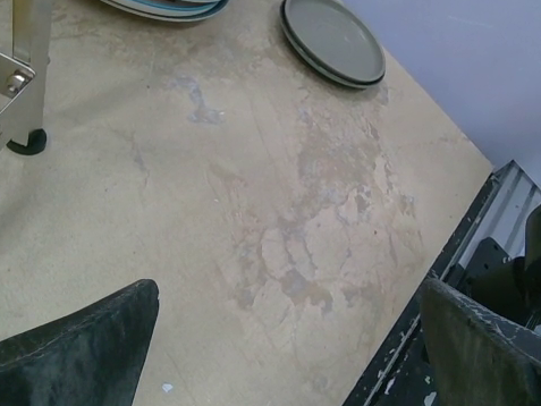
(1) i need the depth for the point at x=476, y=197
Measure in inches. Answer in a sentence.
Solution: The point at x=476, y=197 has a depth from the camera of 21.3 in.
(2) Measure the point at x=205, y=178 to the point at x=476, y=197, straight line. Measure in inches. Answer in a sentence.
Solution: Measured point to point, the point at x=205, y=178 and the point at x=476, y=197 are 14.3 in apart.
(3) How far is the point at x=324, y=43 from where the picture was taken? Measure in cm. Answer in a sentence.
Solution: The distance between the lens and the point at x=324, y=43 is 52.6 cm.
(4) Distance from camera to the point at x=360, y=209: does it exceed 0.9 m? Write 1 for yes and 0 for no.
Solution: 0
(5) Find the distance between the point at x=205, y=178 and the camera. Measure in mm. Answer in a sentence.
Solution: The z-distance from the camera to the point at x=205, y=178 is 362 mm.
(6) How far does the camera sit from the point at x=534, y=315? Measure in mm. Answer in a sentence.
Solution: The range from the camera to the point at x=534, y=315 is 343 mm.
